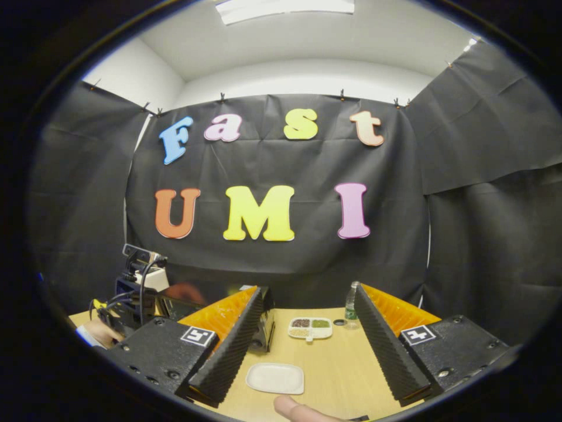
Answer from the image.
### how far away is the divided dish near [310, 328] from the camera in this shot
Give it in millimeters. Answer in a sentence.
In camera coordinates, the divided dish near [310, 328] has a depth of 572 mm.

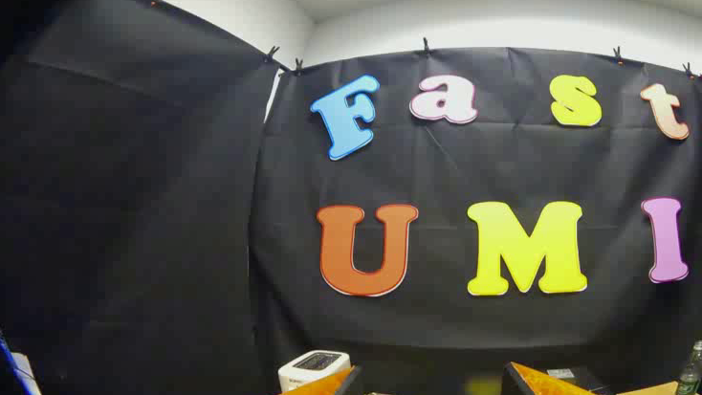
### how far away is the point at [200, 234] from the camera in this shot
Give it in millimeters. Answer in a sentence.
In camera coordinates, the point at [200, 234] has a depth of 769 mm.

